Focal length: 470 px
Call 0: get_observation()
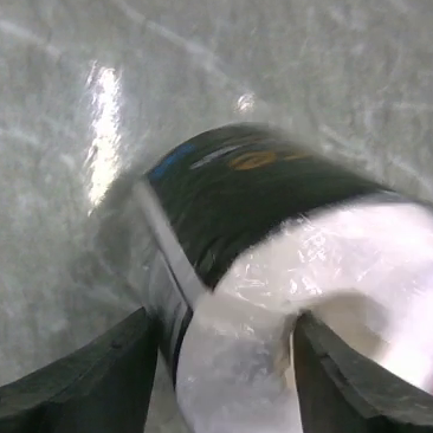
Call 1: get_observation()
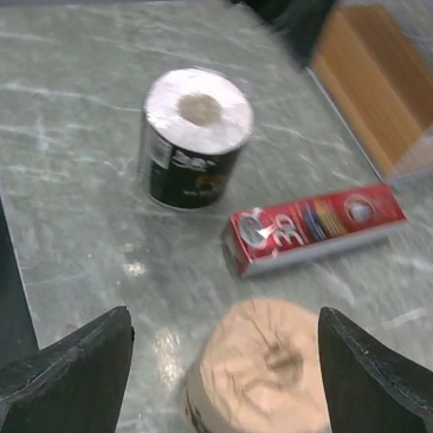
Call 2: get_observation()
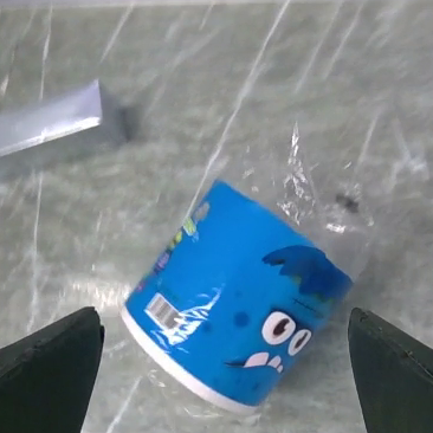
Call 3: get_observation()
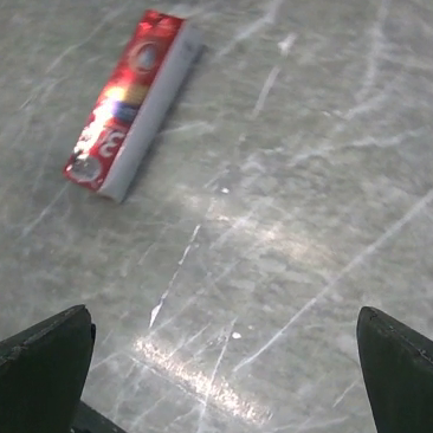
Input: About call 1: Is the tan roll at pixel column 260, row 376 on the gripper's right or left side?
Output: Easy: right.
